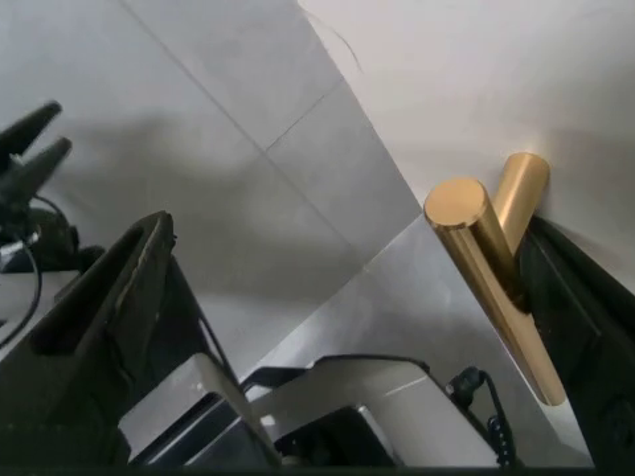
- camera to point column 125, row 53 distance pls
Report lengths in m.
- Looks like 0.49 m.
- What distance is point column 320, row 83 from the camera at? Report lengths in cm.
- Point column 320, row 83 sits about 61 cm away.
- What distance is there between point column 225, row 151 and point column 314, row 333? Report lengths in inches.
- roughly 20 in
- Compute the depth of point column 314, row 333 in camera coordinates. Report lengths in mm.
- Point column 314, row 333 sits about 959 mm away.
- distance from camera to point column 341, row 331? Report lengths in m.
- Point column 341, row 331 sits about 0.93 m away.
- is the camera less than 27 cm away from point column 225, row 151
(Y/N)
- N
